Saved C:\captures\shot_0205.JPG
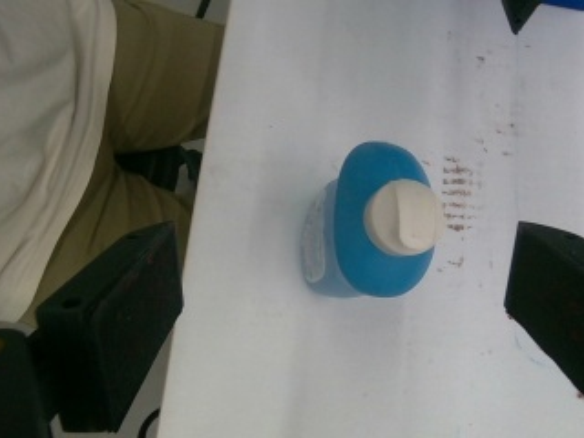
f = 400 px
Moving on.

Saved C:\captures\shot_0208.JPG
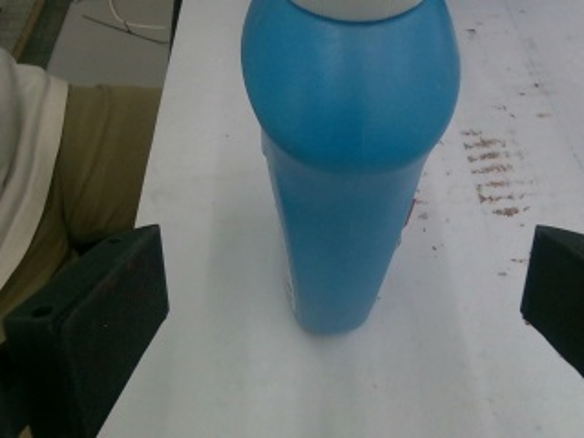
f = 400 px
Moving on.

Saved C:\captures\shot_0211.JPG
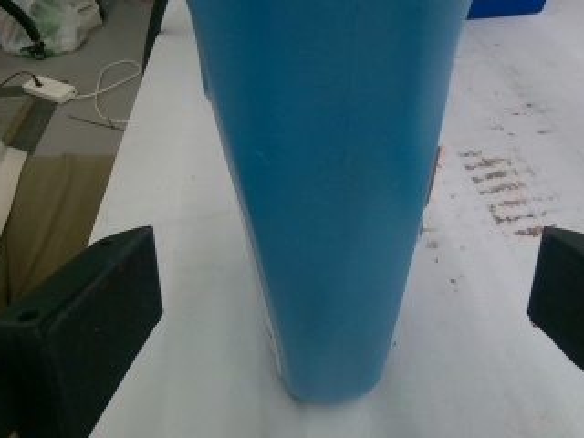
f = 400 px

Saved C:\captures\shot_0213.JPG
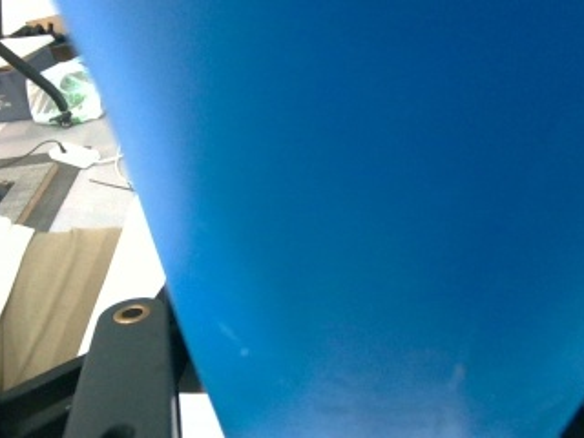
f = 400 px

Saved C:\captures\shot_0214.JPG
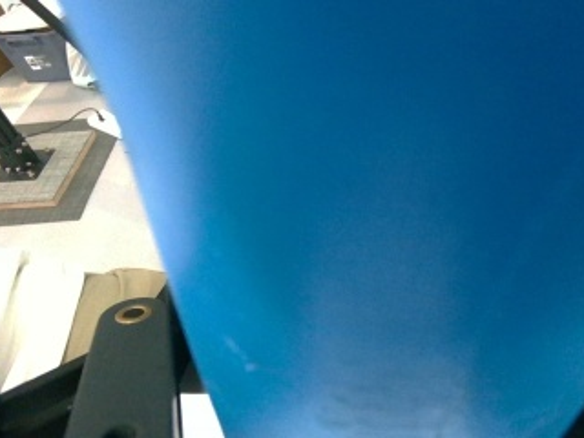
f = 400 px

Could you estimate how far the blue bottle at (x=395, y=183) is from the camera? 0.042 meters
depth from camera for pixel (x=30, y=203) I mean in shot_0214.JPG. 1.328 meters
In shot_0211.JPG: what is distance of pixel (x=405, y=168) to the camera 0.070 meters
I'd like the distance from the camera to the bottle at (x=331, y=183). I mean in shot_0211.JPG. 0.068 meters
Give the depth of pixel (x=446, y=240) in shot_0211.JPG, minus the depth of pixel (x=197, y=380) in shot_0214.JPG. 0.128 meters
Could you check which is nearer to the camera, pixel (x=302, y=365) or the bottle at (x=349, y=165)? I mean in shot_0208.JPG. the bottle at (x=349, y=165)
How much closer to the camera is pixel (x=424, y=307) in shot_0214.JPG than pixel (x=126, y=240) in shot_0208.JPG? 0.033 meters
